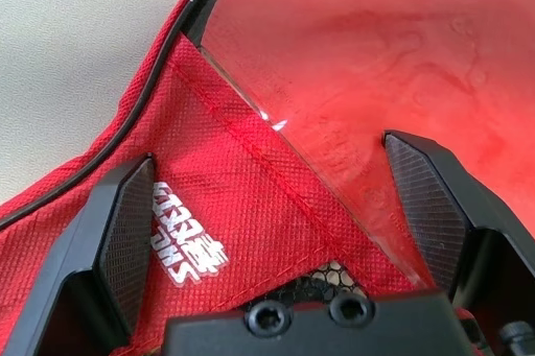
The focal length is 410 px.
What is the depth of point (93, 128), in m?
0.139
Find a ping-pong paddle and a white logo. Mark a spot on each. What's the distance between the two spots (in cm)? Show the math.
Ping-pong paddle: at (444, 31), depth ≈ 13.2 cm
White logo: at (186, 235), depth ≈ 11.6 cm
Offset across the image ≈ 10.1 cm
Depth offset = 13.2 − 11.6 = 1.6 cm
Straight-line distance = √(offset across the image² + depth offset²) = √(10.1² + 1.6²) = 10.2 cm
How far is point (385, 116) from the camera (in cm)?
12.1
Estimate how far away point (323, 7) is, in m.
0.132
